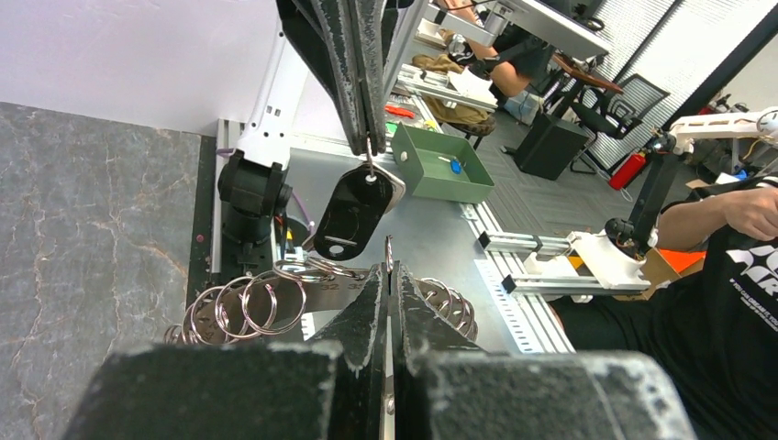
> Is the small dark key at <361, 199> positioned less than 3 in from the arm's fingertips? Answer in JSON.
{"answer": true}
